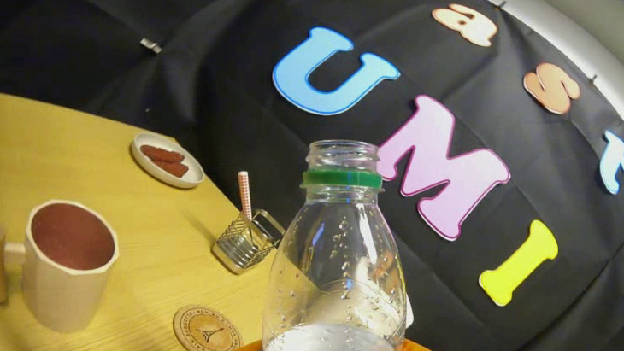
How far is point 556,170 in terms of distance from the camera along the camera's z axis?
0.598 meters

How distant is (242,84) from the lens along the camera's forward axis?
0.817 metres

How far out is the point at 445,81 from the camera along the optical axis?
0.701 metres

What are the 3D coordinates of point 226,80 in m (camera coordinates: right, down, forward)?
(-0.274, -0.361, 0.834)

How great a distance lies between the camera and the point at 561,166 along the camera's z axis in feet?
1.956

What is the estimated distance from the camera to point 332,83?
753mm

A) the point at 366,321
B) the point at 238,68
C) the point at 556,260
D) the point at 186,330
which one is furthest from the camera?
the point at 238,68

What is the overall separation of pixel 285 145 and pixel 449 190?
44.5cm

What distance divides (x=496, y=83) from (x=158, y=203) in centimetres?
94.3

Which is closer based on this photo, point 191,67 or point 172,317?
point 172,317

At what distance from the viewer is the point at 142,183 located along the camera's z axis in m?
0.504

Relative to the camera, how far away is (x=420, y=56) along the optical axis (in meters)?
0.728

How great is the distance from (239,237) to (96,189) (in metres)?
0.275

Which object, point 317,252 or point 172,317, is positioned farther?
point 172,317

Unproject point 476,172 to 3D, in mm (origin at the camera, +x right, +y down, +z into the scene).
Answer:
(422, -25, 640)

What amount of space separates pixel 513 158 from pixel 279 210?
0.666 metres

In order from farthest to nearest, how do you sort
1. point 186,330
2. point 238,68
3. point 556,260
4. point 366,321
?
1. point 238,68
2. point 556,260
3. point 186,330
4. point 366,321

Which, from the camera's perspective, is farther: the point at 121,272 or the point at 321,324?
the point at 121,272

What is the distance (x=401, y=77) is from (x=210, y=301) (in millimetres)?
753

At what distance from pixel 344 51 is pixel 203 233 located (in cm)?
68.6

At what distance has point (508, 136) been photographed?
0.643 m

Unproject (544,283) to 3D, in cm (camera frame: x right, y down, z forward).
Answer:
(67.9, 32.1, 54.8)

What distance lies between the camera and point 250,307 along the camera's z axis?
332 mm
